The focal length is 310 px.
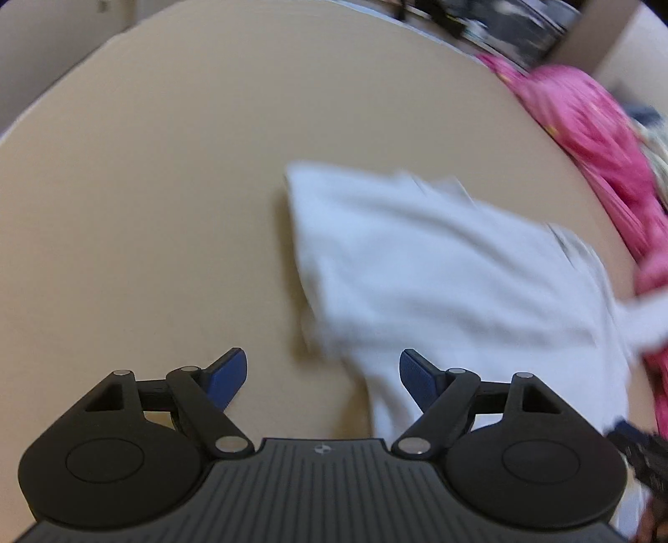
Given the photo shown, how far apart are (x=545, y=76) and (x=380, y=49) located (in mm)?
940

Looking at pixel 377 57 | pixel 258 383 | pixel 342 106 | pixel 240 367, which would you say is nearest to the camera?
pixel 240 367

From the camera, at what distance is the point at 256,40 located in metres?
0.464

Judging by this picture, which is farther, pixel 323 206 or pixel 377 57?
pixel 377 57

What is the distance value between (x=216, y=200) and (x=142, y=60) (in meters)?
0.358

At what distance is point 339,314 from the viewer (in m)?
0.195

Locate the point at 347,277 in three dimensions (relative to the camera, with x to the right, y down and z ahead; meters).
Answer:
(0.014, 0.002, 0.204)

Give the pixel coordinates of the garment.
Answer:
(439, 272)

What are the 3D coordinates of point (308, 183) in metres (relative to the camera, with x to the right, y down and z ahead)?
(-0.015, -0.074, 0.244)

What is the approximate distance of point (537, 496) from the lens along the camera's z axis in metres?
0.036

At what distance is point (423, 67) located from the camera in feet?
2.131

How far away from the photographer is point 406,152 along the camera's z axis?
14.73 inches

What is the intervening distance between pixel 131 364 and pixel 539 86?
4.497ft

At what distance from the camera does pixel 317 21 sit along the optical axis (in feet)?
2.126

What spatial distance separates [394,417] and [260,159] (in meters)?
0.254

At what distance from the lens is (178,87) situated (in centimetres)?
31.9

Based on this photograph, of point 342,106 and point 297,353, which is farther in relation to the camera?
point 342,106

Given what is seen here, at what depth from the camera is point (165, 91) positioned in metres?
0.307
